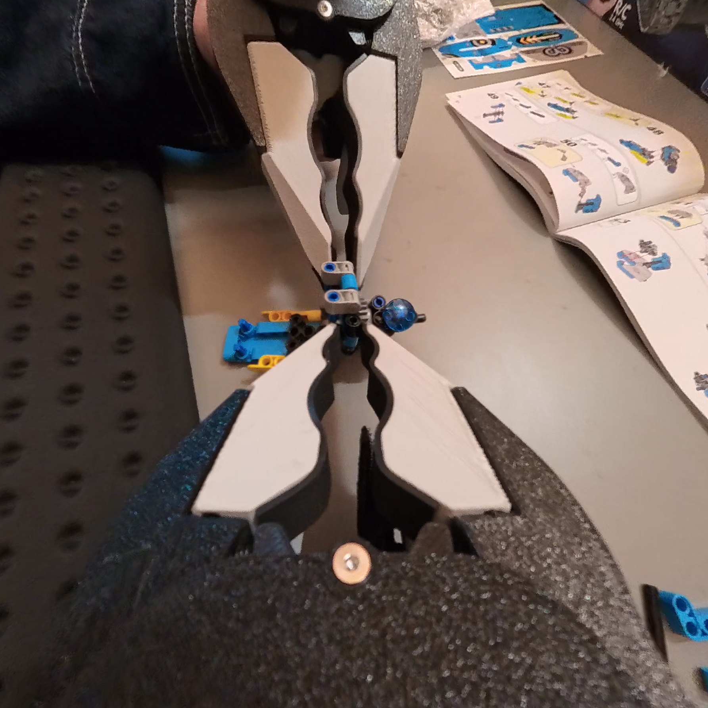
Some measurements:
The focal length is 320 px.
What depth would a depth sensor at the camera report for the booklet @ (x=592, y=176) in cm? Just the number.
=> 22.6
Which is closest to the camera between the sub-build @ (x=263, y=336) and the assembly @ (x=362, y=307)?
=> assembly
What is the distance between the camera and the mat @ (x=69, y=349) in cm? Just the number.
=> 16.7
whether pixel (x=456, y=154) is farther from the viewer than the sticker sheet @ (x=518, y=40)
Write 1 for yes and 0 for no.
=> 0
